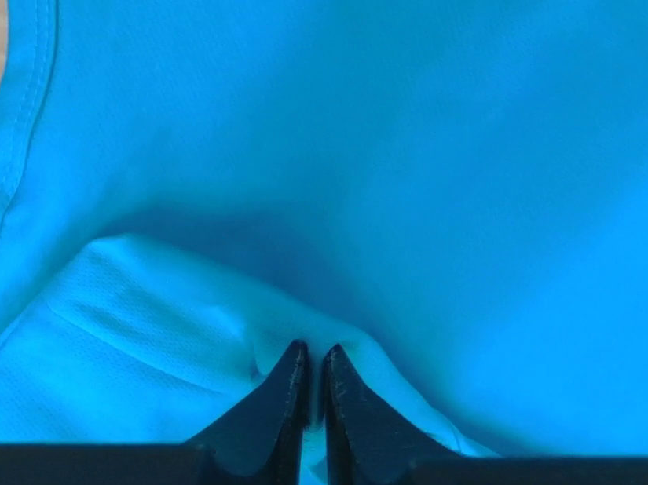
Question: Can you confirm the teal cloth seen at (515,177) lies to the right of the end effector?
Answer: Yep

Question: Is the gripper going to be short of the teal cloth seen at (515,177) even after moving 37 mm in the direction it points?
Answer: Yep

